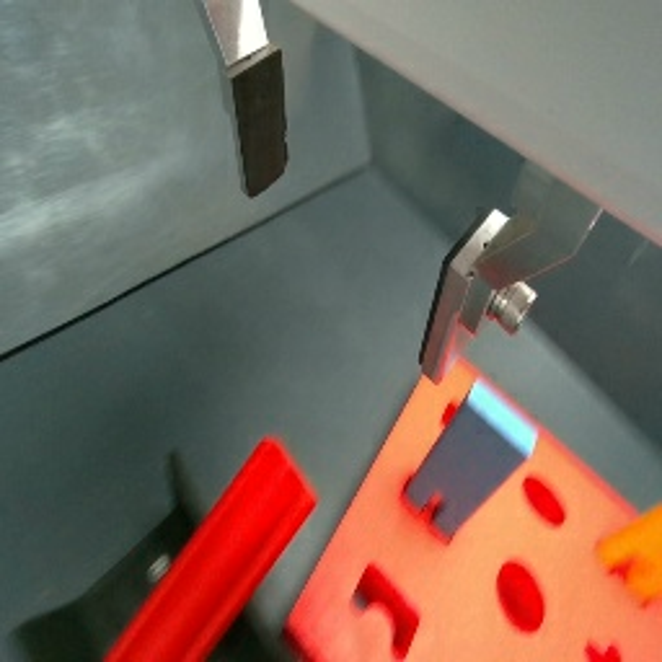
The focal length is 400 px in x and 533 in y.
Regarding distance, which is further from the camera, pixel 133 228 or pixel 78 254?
pixel 133 228

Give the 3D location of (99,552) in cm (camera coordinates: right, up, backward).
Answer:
(-15.8, -11.7, -28.2)

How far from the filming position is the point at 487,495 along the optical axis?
24.8cm

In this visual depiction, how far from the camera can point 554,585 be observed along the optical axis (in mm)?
291

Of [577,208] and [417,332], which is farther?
[417,332]

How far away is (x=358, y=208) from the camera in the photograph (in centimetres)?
54.0

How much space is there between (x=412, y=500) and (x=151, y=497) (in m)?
0.197

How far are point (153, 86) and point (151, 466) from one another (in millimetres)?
280

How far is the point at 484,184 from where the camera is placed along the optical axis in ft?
1.639

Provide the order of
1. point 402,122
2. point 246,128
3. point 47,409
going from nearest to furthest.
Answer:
point 246,128 → point 47,409 → point 402,122

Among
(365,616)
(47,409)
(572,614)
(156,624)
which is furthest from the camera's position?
(47,409)

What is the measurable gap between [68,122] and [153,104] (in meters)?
0.079

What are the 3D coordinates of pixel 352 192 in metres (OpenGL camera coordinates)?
(0.040, 0.143, -0.555)

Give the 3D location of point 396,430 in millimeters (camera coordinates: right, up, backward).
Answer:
(59, -60, -326)

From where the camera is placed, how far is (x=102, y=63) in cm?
37.3

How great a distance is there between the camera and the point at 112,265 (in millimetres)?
378

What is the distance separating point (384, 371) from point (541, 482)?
15.9 centimetres

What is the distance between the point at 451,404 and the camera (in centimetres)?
35.5

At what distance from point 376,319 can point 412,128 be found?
0.225 m

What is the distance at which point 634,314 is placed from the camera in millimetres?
429

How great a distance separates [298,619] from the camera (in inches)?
9.62

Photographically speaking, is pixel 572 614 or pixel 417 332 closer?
pixel 572 614
